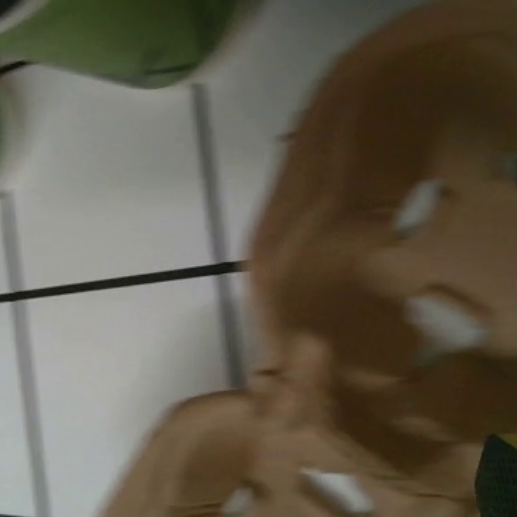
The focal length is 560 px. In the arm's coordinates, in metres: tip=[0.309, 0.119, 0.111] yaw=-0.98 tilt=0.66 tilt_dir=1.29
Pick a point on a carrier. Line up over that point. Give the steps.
Carrier: at (424, 342)
Spot straight below the gripper: (316, 392)
Offset right in the picture ≈ 0.024 m
Offset up in the picture ≈ 0.011 m
Picture right, in the arm's axes = (cos(yaw), sin(yaw)) = (cos(-0.98), sin(-0.98)) = (0.557, -0.830)
Picture up, in the arm's axes = (-sin(yaw), cos(yaw)) = (0.830, 0.557)
Move = offset right * picture right + offset up * picture up = 0.024 * (0.557, -0.830) + 0.011 * (0.830, 0.557) = (0.022, -0.014) m
Target = tip + move = (0.309, 0.119) + (0.022, -0.014) = (0.331, 0.105) m
Distance to move = sqrt(0.022^2 + (-0.014)^2) = 0.026 m
Lined up already (within 0.02 m)? 0.026 >= 0.02, so no
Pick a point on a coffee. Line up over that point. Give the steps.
Coffee: at (133, 2)
Spot straight below the gripper: (316, 392)
Offset right in the picture ≈ -0.033 m
Offset up in the picture ≈ 0.100 m
Picture right, in the arm's axes = (cos(yaw), sin(yaw)) = (cos(-0.98), sin(-0.98)) = (0.557, -0.830)
Picture up, in the arm's axes = (-sin(yaw), cos(yaw)) = (0.830, 0.557)
Move = offset right * picture right + offset up * picture up = -0.033 * (0.557, -0.830) + 0.100 * (0.830, 0.557) = (0.065, 0.083) m
Target = tip + move = (0.309, 0.119) + (0.065, 0.083) = (0.374, 0.202) m
Distance to move = sqrt(0.065^2 + 0.083^2) = 0.105 m
Lined up already (within 0.02 m)? 0.105 >= 0.02, so no
